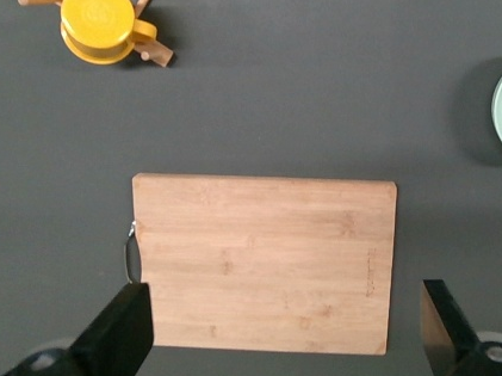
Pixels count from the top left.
How far does the wooden cutting board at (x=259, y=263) lie from the point of view of this shot?
=> around 0.595 m
Which way, and how far, should the hand shift sideways to be centered on the wooden cutting board?
=> left: 0.065 m
